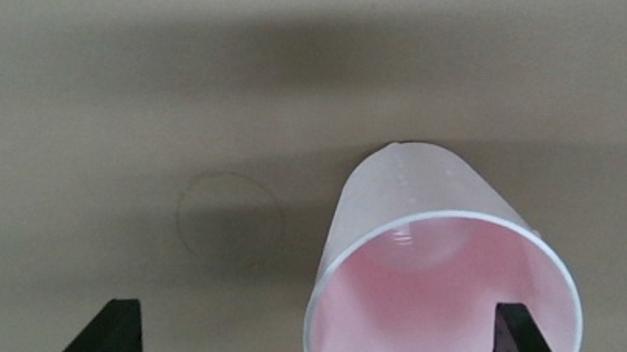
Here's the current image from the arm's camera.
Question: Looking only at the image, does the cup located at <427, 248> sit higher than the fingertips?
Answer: yes

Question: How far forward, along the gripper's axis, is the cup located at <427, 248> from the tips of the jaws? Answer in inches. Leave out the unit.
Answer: 3.1

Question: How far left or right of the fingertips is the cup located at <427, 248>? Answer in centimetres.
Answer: 3.8 right

